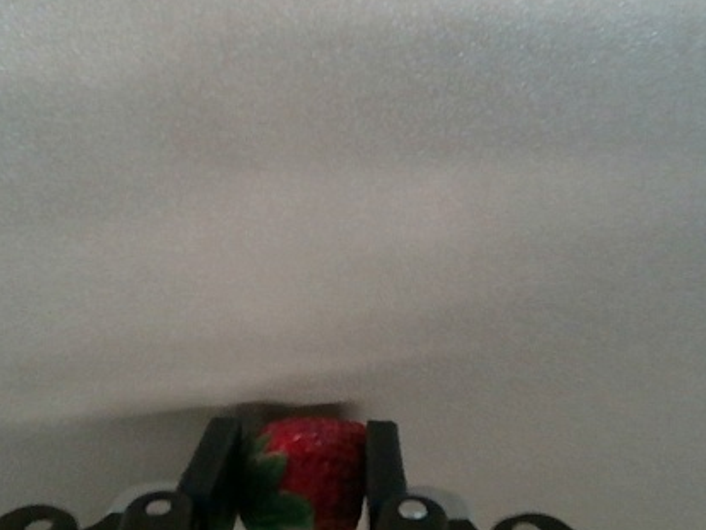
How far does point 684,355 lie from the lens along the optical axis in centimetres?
18.0

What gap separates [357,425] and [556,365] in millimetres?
55

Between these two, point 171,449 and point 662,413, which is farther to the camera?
point 662,413

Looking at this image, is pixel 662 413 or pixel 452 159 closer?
pixel 452 159

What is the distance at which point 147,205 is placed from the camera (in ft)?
0.471

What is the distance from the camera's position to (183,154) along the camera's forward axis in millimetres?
142

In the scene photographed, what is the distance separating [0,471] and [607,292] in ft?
0.507

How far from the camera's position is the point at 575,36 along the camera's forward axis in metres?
0.149

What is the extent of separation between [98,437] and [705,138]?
164 millimetres

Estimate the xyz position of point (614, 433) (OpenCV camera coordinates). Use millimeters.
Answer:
(72, 46, 183)

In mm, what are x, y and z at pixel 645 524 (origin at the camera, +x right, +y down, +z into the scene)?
(84, 75, 195)

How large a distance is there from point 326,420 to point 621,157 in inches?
3.75

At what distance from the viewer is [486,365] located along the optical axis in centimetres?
17.0

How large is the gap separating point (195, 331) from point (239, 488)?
37 millimetres

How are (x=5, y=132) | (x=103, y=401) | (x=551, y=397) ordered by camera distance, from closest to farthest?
(x=5, y=132) < (x=103, y=401) < (x=551, y=397)

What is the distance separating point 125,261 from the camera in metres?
0.146

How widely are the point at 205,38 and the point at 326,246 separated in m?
0.053

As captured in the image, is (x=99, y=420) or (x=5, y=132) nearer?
(x=5, y=132)

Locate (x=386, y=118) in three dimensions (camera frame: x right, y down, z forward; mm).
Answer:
(7, -33, 147)

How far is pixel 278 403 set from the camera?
163mm

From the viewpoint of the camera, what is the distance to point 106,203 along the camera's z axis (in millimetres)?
142

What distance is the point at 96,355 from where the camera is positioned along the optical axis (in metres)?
0.151

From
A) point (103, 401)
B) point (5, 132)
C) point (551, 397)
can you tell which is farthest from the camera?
point (551, 397)
